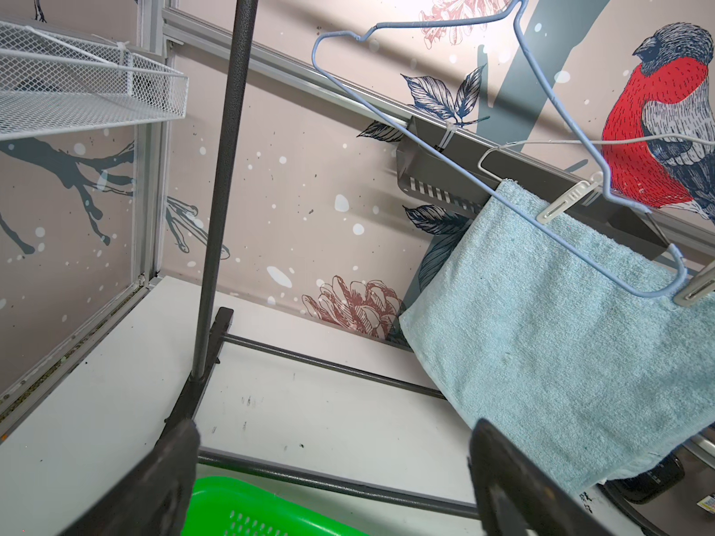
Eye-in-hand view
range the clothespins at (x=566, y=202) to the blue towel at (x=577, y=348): 172 mm
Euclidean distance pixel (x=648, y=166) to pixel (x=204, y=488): 816 mm
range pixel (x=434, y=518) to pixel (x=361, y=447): 121 mm
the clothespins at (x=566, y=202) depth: 361 mm
